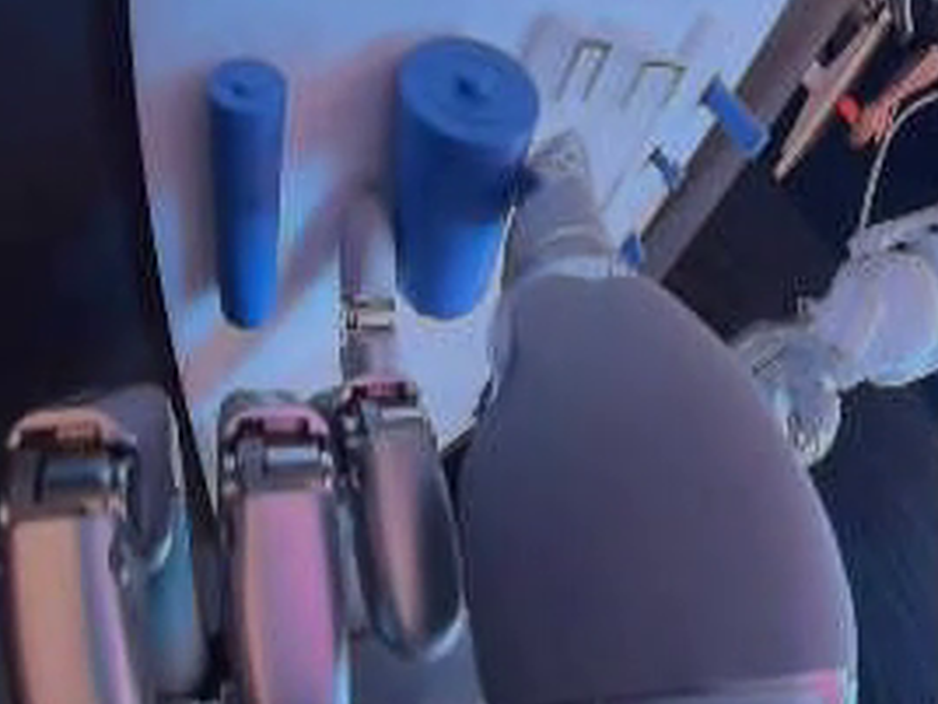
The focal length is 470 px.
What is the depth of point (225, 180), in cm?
7.8
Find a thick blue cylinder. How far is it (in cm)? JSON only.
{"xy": [456, 169], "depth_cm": 10.5}
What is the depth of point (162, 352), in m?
0.114
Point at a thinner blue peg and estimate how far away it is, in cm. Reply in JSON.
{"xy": [250, 187], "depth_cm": 8.0}
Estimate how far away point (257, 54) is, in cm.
8.0
